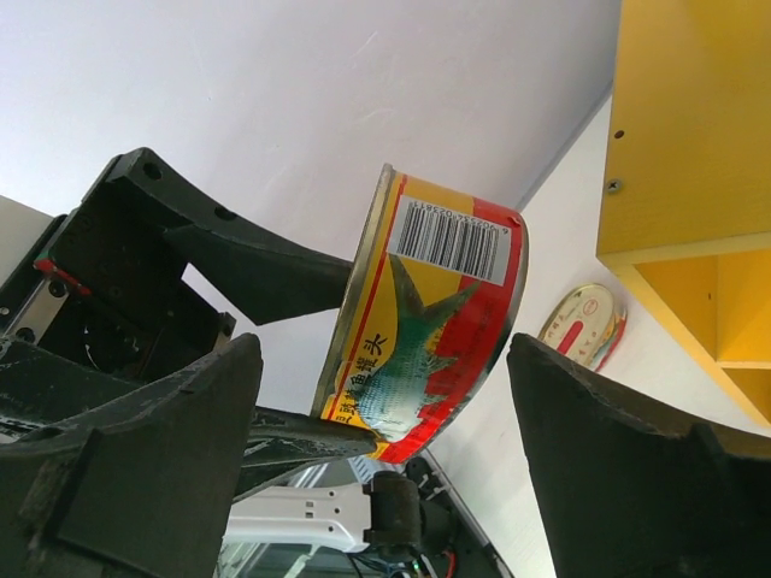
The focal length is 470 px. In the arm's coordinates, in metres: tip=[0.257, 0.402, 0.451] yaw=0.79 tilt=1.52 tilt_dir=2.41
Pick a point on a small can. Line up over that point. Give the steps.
Small can: pixel (431, 300)
Where the gripper would land: (538, 416)
Offset right in the image ≈ 0.031 m, ignoring height (the point only appears left of the landing spot because of the viewpoint)
Offset up in the image ≈ -0.004 m
Image right, in the arm's axes = (cos(yaw), sin(yaw)) = (cos(0.79), sin(0.79)) = (0.704, 0.710)
Image up, in the arm's axes = (-sin(yaw), cos(yaw)) = (-0.710, 0.704)
Move = offset right · image right + offset up · image up = 0.031 · (0.704, 0.710) + (-0.004) · (-0.710, 0.704) = (0.025, 0.019) m
Goal = tip + move = (0.257, 0.402) + (0.025, 0.019) = (0.282, 0.421) m
Distance to move = √(0.025² + 0.019²) = 0.031 m
Lined up already (within 0.02 m)? 0.031 ≥ 0.02, so no
